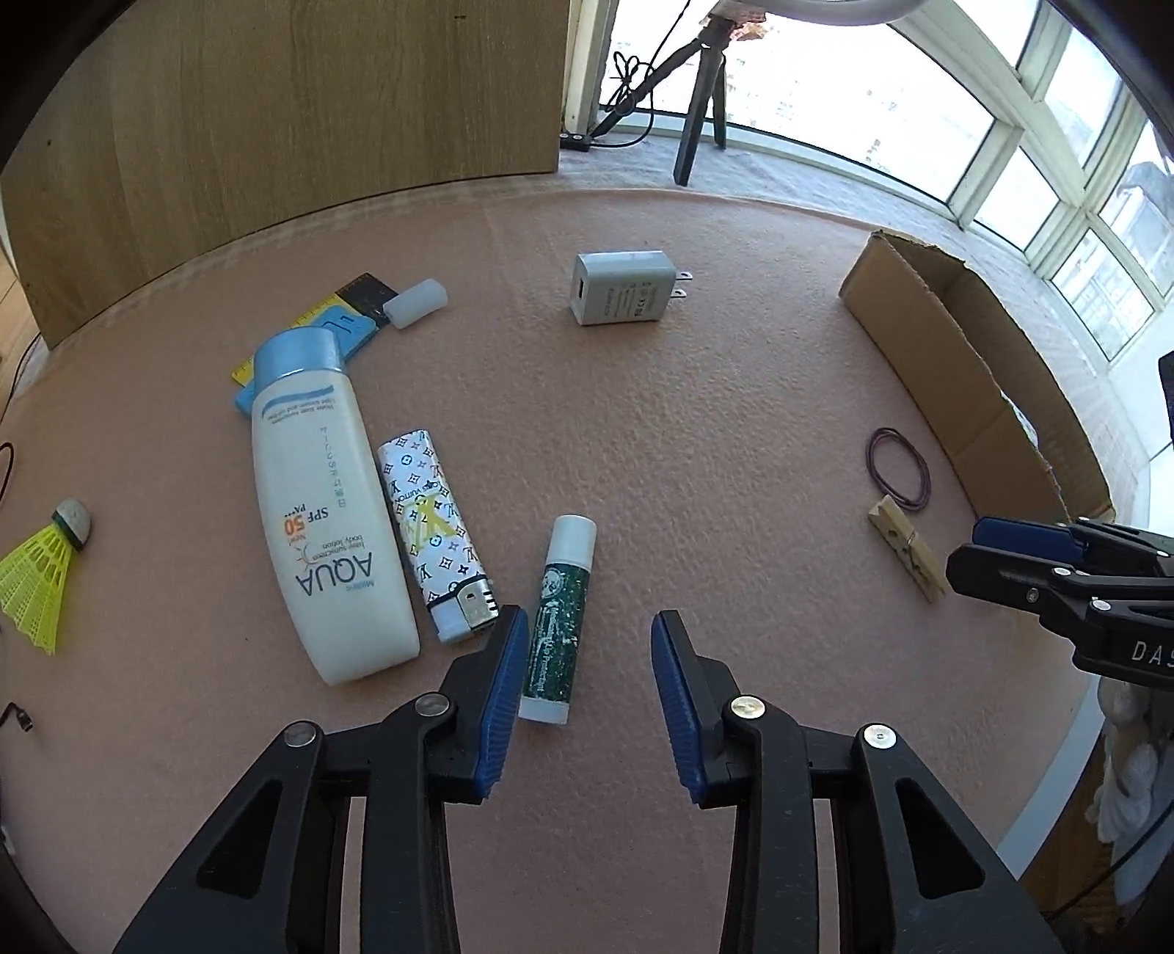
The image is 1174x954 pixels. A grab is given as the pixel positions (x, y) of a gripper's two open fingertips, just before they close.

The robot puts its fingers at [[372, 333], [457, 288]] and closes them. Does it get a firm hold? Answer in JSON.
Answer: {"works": true}

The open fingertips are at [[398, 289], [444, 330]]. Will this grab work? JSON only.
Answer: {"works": true}

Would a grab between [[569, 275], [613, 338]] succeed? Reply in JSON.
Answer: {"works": true}

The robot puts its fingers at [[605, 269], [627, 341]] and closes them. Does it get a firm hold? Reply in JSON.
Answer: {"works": true}

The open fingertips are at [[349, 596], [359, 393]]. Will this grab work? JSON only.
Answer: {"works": false, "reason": "too_narrow"}

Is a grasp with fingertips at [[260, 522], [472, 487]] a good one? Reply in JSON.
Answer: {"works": true}

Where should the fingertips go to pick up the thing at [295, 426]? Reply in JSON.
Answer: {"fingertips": [[256, 525], [456, 439]]}

